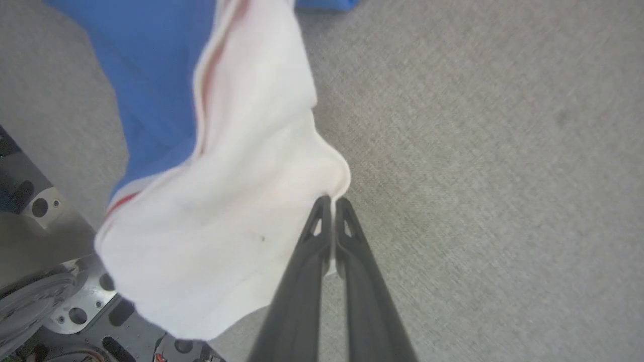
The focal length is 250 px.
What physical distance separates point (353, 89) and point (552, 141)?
10.5cm

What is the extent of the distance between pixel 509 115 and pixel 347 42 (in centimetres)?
8.8

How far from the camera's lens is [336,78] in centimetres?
12.1

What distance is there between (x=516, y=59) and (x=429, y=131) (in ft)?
0.19

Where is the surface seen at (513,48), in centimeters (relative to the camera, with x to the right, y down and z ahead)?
(9.6, -6.5, 12.0)

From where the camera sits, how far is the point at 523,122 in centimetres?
12.1

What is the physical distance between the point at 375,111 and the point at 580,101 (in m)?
0.11

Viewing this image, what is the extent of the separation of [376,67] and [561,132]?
10.1 cm

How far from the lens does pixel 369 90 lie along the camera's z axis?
0.396 ft

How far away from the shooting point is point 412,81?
0.394ft

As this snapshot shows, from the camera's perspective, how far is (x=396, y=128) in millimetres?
121

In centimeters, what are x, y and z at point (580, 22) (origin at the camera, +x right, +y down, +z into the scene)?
(13.8, -8.2, 12.2)

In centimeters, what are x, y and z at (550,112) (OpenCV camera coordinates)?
(11.6, -3.3, 12.2)

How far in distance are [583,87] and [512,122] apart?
0.04m

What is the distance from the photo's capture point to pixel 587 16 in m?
0.12

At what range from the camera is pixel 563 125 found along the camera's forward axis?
0.400ft

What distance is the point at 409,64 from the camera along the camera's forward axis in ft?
0.39

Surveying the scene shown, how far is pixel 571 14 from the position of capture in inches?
4.80
